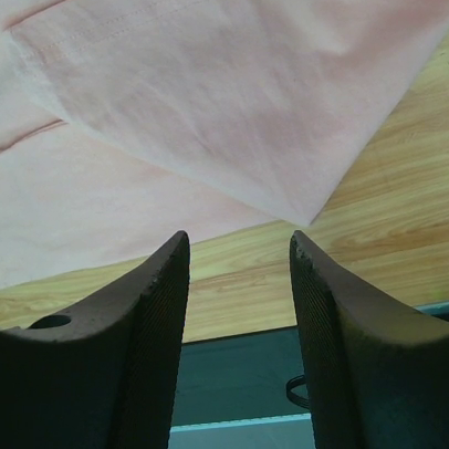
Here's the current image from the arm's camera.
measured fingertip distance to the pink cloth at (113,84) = 0.142 meters
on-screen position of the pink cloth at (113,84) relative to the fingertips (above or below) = above
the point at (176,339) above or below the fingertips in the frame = below
